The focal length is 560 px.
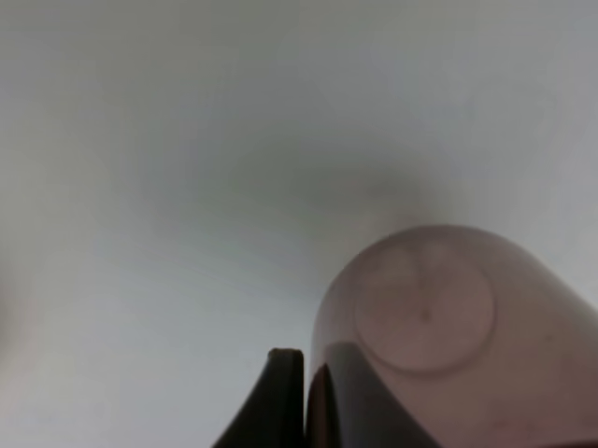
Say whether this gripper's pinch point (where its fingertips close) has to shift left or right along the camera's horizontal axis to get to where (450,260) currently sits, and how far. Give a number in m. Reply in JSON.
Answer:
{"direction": "right", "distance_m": 0.039}

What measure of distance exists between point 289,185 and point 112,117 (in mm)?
52

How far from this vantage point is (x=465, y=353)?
0.539ft

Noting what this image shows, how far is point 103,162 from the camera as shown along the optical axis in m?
0.160

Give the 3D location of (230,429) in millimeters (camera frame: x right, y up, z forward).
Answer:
(-11, -31, 88)

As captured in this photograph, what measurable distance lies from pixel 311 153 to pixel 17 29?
0.083 metres

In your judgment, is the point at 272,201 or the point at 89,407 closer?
the point at 272,201

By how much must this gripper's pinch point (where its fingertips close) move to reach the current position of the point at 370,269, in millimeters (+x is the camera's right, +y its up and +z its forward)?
(16, 18, 42)

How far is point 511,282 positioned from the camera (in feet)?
0.554

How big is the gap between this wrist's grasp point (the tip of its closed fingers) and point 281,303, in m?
0.055

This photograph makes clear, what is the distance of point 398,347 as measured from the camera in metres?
0.162

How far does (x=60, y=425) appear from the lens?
19.1 centimetres

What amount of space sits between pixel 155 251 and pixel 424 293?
0.263ft

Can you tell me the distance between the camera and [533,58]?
15.4cm

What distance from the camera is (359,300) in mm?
164

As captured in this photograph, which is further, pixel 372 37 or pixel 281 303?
pixel 281 303

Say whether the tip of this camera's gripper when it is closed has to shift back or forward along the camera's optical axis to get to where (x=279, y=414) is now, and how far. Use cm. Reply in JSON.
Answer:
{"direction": "back", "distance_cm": 3.3}

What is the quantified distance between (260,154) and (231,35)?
0.032 metres

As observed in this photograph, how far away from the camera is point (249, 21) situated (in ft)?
0.483

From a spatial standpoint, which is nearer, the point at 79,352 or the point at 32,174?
the point at 32,174

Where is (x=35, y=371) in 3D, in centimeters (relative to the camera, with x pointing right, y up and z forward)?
(-8.6, -4.6, 18.3)

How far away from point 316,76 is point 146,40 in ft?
0.148

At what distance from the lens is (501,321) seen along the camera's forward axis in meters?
0.166

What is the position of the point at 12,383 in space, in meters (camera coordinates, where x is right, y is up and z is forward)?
(-0.094, -0.050, 0.185)

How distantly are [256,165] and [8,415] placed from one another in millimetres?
119
